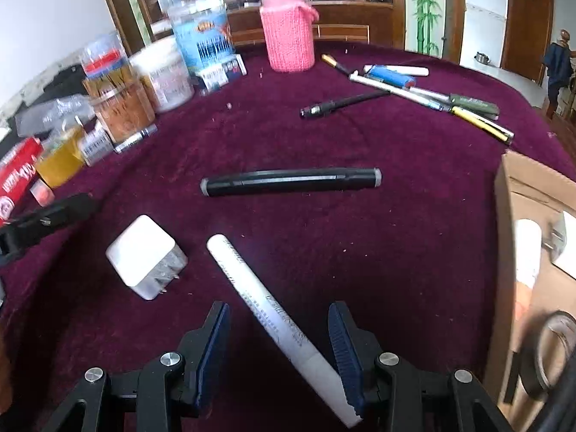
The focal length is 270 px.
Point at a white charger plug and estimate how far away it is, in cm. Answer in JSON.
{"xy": [144, 260], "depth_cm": 15.9}
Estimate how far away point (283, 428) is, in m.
0.112
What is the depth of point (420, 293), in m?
0.143
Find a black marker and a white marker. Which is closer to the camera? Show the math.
Black marker: at (291, 181), depth: about 19.9 cm
White marker: at (274, 317), depth: about 13.7 cm
Depths: 13.7 < 19.9
Closer to the camera: white marker
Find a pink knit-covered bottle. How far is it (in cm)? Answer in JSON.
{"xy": [289, 34], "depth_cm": 31.0}
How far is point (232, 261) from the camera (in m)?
0.162
